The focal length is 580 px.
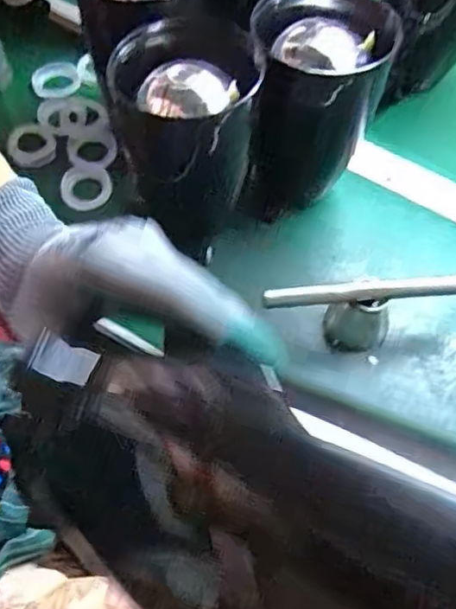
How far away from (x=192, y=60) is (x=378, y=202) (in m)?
0.272

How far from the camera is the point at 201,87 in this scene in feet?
1.695

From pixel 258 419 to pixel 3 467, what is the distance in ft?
0.845

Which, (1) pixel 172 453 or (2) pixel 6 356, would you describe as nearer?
(1) pixel 172 453

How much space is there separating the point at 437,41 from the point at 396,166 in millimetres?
172

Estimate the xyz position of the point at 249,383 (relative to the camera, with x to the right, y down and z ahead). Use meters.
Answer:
(0.009, 0.032, 0.234)

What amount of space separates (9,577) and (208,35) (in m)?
0.486

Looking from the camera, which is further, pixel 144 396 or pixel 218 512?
pixel 144 396

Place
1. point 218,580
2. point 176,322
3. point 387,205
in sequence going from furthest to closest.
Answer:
point 387,205 → point 176,322 → point 218,580

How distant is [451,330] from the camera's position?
23.12 inches

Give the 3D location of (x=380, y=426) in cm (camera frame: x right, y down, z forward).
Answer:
(5.7, 4.6, 21.5)

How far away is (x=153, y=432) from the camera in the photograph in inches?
9.26

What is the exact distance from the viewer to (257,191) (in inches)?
25.88

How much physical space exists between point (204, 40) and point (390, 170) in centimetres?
28.0

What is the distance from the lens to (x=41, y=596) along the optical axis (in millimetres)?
393

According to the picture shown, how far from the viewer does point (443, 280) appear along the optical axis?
546 millimetres

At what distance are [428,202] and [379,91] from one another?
0.193 meters

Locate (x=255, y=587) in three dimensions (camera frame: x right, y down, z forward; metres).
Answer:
(0.010, 0.102, 0.201)

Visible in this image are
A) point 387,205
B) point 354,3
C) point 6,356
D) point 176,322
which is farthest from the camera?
point 387,205

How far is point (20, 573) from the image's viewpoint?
0.415 m

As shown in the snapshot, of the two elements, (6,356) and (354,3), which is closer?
(6,356)

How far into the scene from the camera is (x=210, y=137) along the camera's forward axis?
1.999ft

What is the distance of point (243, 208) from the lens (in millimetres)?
670
